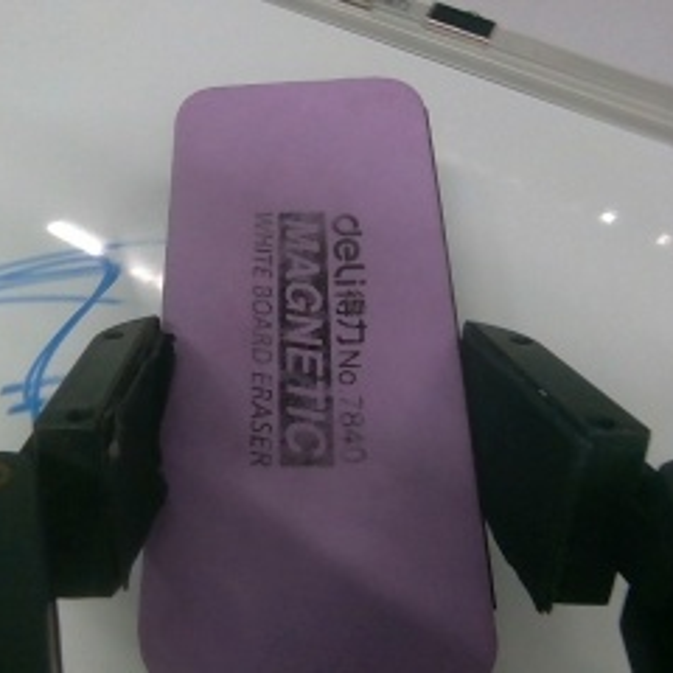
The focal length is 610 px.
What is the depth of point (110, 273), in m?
0.141
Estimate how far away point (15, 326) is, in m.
0.136
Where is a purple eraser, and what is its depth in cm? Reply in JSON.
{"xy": [318, 567], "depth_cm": 7.9}
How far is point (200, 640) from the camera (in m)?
0.077
